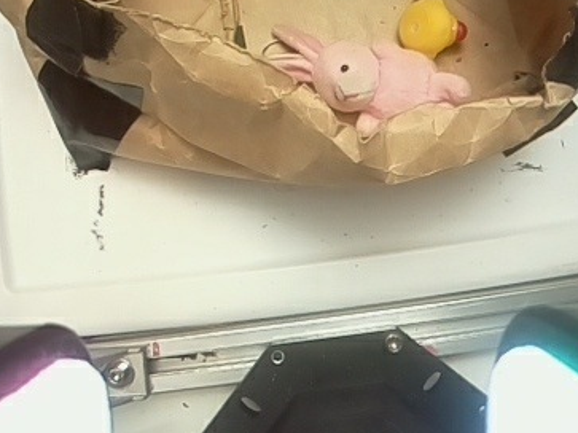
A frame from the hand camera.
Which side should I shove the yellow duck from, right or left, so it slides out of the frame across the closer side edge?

left

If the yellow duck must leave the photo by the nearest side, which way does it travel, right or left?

right

